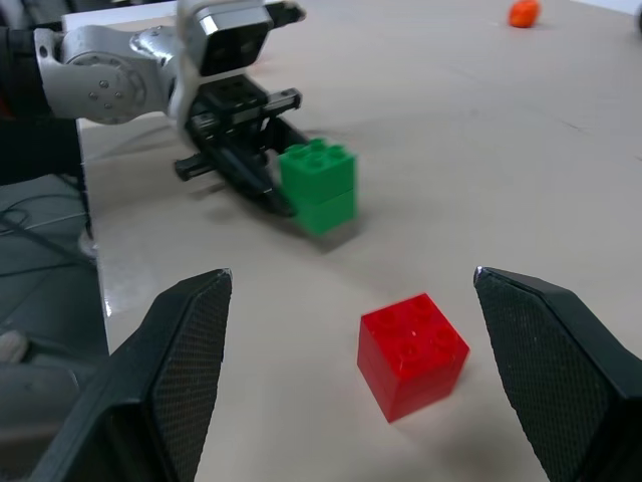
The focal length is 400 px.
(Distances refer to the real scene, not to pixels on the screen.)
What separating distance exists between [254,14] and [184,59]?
0.052 meters

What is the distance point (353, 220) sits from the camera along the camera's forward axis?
255 mm

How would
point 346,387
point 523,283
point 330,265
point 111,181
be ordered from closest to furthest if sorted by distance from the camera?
point 523,283, point 346,387, point 330,265, point 111,181

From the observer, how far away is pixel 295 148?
216mm

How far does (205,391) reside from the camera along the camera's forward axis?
7.9 cm

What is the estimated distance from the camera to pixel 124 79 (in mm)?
268

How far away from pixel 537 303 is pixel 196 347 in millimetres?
66

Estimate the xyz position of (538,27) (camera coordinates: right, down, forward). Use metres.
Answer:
(0.315, -0.302, 0.551)

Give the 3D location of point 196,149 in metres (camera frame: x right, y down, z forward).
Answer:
(-0.079, -0.061, 0.260)

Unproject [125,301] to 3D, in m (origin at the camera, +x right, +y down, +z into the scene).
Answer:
(-0.103, 0.033, 0.213)

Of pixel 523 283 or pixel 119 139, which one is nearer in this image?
pixel 523 283

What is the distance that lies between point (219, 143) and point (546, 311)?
21.5 centimetres

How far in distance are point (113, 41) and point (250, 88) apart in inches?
4.08

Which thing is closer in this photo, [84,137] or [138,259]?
[138,259]

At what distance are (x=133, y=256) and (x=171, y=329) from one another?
193mm

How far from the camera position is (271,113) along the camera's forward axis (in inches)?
10.58

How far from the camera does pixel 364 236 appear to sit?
0.242 metres

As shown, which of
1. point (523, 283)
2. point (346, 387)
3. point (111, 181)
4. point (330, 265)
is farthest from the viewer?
point (111, 181)

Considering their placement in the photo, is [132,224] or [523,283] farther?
[132,224]

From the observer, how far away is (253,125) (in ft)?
0.867

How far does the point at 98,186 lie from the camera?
30.0 cm

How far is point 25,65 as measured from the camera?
25.4 cm

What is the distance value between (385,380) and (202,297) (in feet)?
0.298
